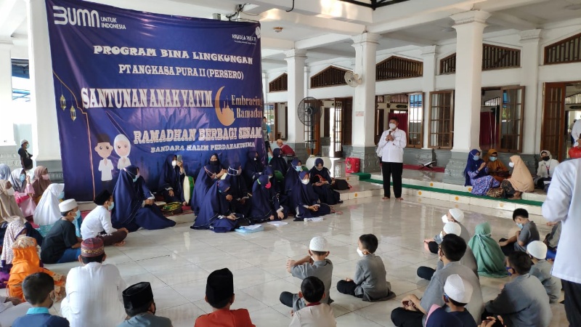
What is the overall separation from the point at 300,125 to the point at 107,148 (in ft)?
19.8

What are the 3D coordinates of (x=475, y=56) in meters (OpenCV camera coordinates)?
(3.31, -1.92, 7.77)

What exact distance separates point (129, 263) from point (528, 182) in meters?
6.36

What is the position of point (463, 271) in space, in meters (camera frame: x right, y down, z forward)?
(1.06, 0.66, 2.66)

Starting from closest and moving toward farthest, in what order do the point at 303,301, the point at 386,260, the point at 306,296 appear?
the point at 306,296 → the point at 303,301 → the point at 386,260

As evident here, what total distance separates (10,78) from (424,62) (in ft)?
32.9

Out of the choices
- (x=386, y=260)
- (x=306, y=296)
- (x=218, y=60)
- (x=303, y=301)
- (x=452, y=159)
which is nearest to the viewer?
(x=306, y=296)

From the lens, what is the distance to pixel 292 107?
11094 millimetres

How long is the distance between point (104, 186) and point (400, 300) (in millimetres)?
4237

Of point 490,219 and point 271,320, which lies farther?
point 490,219

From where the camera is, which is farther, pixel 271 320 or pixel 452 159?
pixel 452 159

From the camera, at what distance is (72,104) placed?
5582 millimetres

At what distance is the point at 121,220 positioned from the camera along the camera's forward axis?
560 cm

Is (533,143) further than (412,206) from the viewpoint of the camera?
Yes

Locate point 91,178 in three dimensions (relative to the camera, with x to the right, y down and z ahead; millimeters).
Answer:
(-2644, 198, 5773)

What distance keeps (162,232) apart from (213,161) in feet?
4.59

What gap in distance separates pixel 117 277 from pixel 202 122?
4.31m

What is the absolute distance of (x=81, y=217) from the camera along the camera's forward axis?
5.22 meters

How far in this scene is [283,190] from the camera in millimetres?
7043

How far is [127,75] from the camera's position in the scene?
601 centimetres

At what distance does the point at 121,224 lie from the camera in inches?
220

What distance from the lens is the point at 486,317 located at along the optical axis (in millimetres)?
2826

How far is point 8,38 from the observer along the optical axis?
974 centimetres
